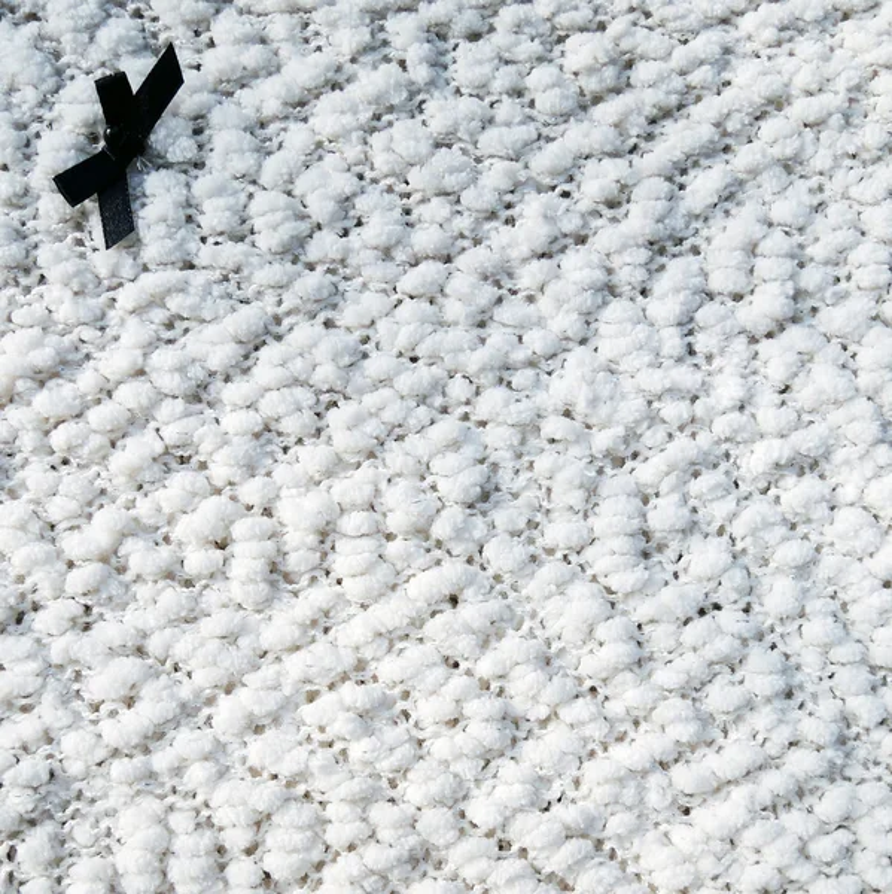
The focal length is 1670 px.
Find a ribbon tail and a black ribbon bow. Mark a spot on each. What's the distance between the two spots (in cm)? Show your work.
Ribbon tail: pixel (158, 90), depth ≈ 25.2 cm
Black ribbon bow: pixel (121, 143), depth ≈ 25.1 cm
Difference in the image plane ≈ 1.0 cm
Depth difference = 25.2 - 25.1 = 0.1 cm
Straight-line distance = sqrt(difference in the image plane^2 + depth difference^2) = sqrt(1.0^2 + 0.1^2) = 1.0 cm
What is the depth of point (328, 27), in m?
0.260
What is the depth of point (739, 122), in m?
0.262
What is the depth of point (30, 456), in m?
0.252
